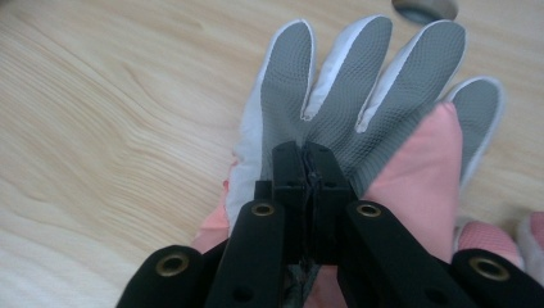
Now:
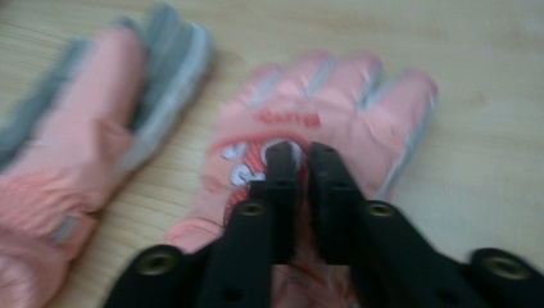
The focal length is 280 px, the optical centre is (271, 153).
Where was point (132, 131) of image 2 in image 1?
hidden
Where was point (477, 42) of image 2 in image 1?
out of view
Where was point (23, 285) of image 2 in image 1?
out of view
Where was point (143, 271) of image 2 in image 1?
on the gripper
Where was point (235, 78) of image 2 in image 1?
hidden
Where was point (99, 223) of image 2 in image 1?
out of view
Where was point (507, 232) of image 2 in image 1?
out of view
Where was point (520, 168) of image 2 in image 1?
out of view
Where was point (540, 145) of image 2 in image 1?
out of view
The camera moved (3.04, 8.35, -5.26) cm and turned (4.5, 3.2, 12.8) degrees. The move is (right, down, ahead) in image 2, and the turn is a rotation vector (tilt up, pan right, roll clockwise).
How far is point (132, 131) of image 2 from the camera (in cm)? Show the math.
In image 1: hidden, so can't triangulate
Depth: about 15.3 cm
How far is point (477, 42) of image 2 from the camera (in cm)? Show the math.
In image 1: out of view, so can't triangulate
Depth: about 20.5 cm
